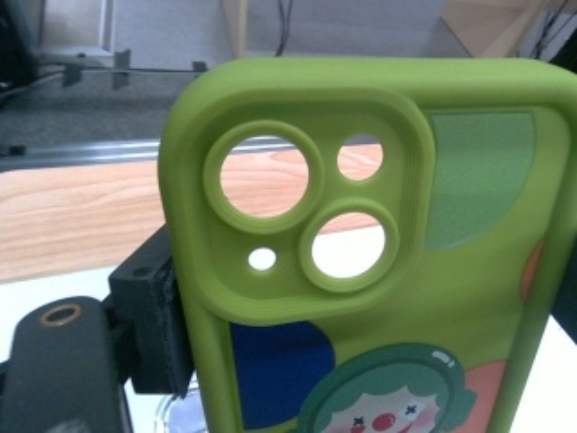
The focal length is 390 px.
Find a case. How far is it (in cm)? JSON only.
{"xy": [426, 271], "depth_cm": 7.0}
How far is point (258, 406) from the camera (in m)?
0.077
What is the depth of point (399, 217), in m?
0.062
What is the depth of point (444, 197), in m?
0.064
